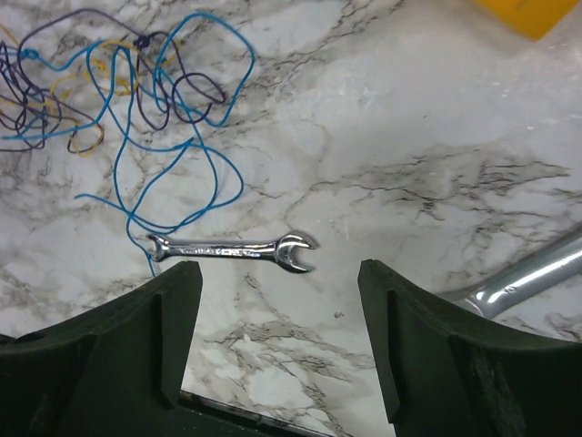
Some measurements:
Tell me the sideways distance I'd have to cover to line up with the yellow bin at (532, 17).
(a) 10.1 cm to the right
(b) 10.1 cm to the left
a
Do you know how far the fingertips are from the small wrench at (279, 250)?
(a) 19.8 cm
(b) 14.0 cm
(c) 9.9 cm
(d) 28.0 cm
c
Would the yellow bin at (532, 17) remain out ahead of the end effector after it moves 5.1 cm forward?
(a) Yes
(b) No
a
